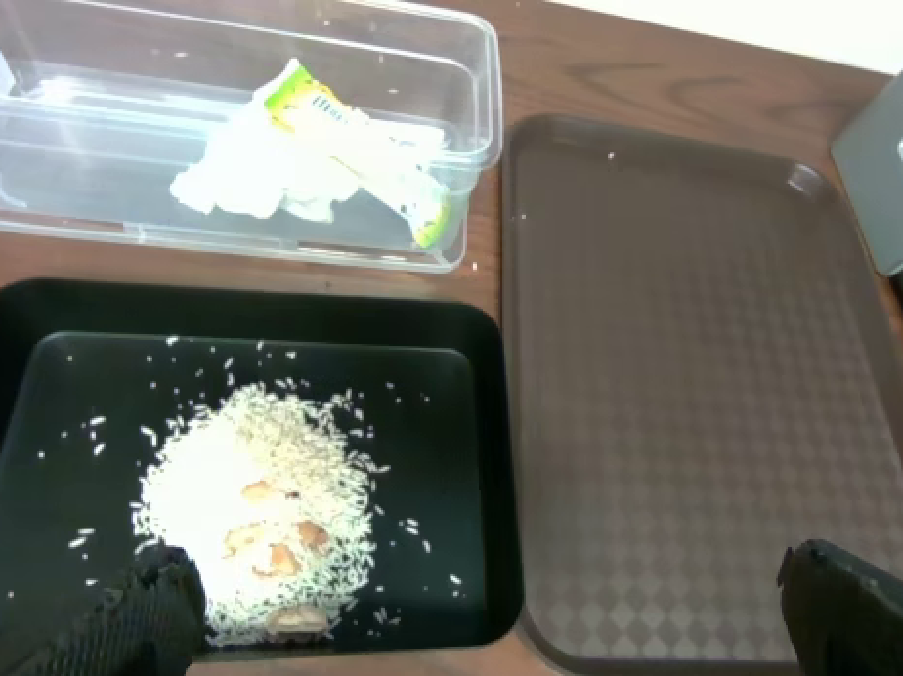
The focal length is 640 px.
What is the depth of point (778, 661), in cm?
35.2
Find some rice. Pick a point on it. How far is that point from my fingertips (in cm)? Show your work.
Where the fingertips would meet: at (481, 577), depth ≈ 9.5 cm
Rice: at (272, 440), depth ≈ 34.6 cm
Forward = object depth - fingertip depth = 34.6 - 9.5 = 25.1 cm
Right of the fingertips ≈ -11.6 cm
Down from the fingertips ≈ 1.4 cm
Straight-line distance = √(forward² + right² + down²) = √(25.1² + (-11.6)² + 1.4²) = 27.7 cm
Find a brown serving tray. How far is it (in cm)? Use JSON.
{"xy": [720, 440], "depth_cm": 41.2}
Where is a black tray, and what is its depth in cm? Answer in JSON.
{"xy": [63, 340], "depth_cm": 35.4}
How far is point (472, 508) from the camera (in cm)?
35.6
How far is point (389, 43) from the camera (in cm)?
41.5
